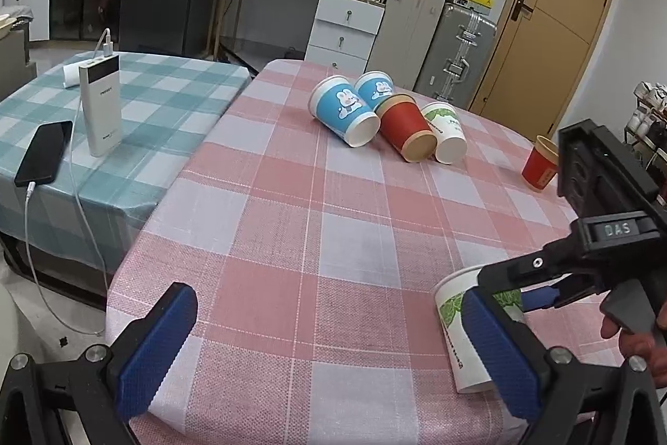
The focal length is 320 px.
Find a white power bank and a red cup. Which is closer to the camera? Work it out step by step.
White power bank: at (97, 75), depth ≈ 34.0 cm
Red cup: at (404, 126), depth ≈ 42.2 cm
Depths: 34.0 < 42.2
Closer: white power bank
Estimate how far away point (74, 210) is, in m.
0.35
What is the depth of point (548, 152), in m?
0.45
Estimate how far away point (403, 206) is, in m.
0.35
